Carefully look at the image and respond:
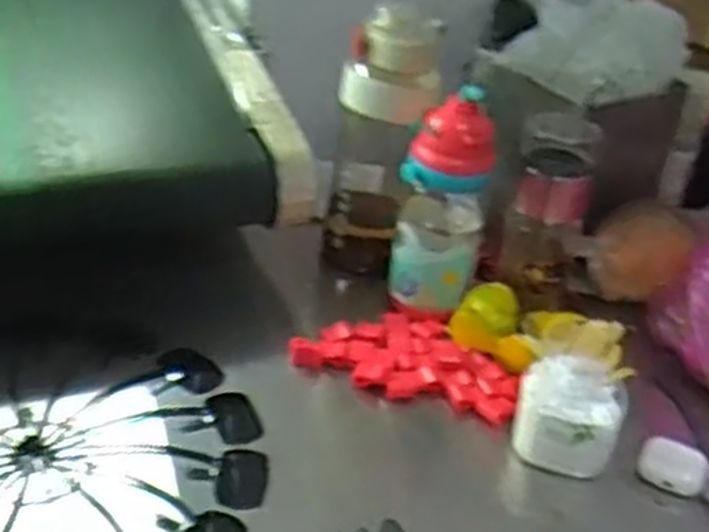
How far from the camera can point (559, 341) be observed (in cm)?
84.8

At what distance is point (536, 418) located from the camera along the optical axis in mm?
732

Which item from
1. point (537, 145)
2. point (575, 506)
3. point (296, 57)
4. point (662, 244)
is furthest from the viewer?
point (296, 57)

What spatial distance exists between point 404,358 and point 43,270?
1.016 ft

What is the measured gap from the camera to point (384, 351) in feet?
2.776

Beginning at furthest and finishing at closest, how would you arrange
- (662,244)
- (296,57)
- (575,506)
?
(296,57) → (662,244) → (575,506)

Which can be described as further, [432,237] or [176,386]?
[432,237]

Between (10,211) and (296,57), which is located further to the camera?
(296,57)

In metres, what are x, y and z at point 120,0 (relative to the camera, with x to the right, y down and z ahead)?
(-0.241, -0.273, 1.003)

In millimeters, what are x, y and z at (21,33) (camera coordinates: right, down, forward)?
(-320, -223, 935)

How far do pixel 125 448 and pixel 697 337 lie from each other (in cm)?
47.3

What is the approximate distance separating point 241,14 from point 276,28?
24.1cm

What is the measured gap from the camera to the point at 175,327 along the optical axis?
869 millimetres

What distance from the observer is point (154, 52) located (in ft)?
3.125

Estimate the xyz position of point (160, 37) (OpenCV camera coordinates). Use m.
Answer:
(-0.194, -0.227, 0.971)

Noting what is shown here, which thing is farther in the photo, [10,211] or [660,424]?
[660,424]

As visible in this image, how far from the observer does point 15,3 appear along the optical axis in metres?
0.965

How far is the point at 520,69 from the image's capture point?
2.954ft

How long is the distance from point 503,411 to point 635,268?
225 mm

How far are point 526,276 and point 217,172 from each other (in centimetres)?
28.7

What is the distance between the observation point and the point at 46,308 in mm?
803

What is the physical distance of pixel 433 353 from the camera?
2.782ft

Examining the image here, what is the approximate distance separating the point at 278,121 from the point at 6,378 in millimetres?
329
